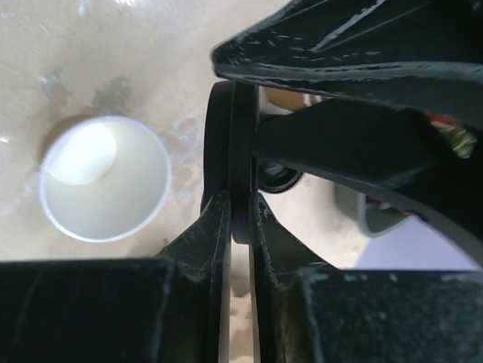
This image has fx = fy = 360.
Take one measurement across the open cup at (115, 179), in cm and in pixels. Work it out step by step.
Real span ≈ 8.6 cm
Edges: (38, 179), (170, 179)
Span in the image = 170 − 38 = 132 px
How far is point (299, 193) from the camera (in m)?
0.507
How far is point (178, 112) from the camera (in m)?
0.364
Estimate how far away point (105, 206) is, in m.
0.297
